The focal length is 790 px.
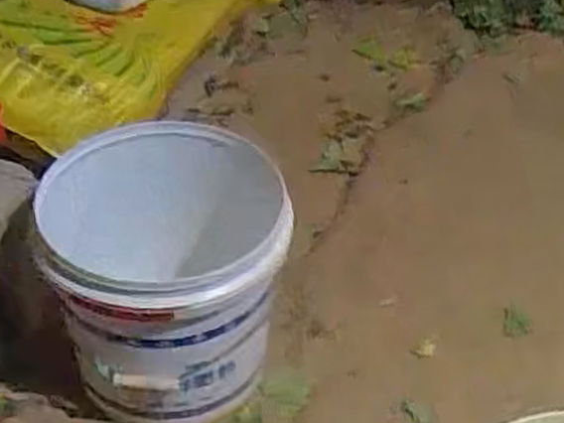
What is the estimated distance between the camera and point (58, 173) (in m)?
0.87

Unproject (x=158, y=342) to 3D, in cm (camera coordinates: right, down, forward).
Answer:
(-11.8, 12.5, 75.5)

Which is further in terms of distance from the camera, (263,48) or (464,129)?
(263,48)

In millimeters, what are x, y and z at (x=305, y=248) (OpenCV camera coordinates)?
(32, 52, 1098)

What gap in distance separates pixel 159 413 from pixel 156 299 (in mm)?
186

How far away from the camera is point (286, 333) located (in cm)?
96.5

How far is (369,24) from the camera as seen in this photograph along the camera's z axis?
1.40 metres

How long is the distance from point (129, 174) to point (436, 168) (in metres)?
0.54

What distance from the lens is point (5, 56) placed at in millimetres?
875

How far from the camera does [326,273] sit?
1145 millimetres

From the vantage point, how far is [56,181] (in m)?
0.88

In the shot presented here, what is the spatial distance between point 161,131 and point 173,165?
0.154ft

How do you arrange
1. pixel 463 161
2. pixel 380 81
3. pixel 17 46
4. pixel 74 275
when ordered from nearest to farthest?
1. pixel 74 275
2. pixel 17 46
3. pixel 463 161
4. pixel 380 81

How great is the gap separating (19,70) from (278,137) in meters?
0.59

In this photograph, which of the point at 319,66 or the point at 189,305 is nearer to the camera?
the point at 189,305

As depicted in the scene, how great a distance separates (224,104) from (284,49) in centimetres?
22.1

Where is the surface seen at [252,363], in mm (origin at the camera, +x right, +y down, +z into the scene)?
(-32, 167, 863)

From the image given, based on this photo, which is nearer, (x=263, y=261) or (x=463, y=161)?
(x=263, y=261)

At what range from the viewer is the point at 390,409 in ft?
2.98

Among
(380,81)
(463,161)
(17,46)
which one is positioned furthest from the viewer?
(380,81)

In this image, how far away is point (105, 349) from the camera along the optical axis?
0.78m

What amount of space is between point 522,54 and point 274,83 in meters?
0.47

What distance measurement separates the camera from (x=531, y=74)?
4.506 ft
